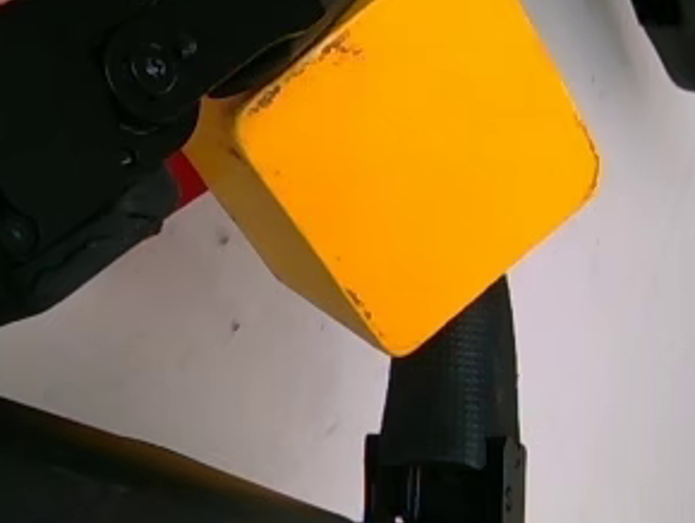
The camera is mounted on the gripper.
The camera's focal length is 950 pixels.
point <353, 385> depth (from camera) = 31.0 centimetres
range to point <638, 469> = 48.3 centimetres
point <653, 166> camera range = 46.8 centimetres
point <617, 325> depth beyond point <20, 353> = 23.4 centimetres
